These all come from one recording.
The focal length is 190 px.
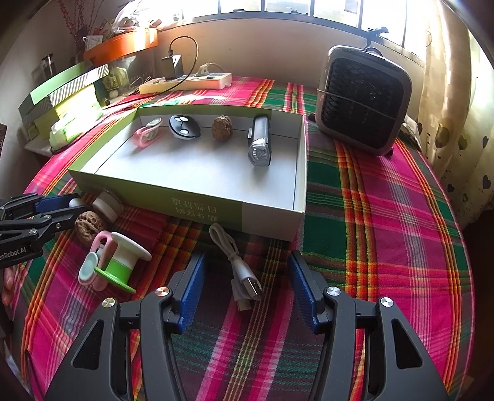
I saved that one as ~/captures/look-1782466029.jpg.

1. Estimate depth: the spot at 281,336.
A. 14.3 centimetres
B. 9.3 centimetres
B.
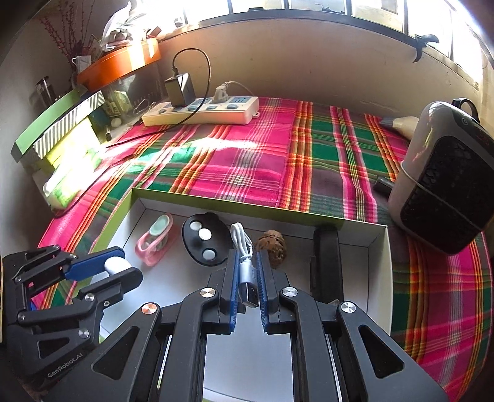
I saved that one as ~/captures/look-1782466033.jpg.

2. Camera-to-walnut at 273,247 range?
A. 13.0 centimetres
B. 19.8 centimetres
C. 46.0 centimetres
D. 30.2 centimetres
A.
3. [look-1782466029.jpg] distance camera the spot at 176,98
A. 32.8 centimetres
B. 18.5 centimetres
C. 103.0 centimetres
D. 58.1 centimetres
A.
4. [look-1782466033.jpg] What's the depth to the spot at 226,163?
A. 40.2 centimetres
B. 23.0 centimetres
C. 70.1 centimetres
B.
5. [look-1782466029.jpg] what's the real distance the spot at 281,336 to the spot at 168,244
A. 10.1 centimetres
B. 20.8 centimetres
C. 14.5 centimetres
A.
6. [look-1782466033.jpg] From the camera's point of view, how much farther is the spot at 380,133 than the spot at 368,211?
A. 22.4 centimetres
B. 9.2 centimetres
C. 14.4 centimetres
B.
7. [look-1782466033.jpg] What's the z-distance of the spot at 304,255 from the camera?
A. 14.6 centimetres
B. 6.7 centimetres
A.
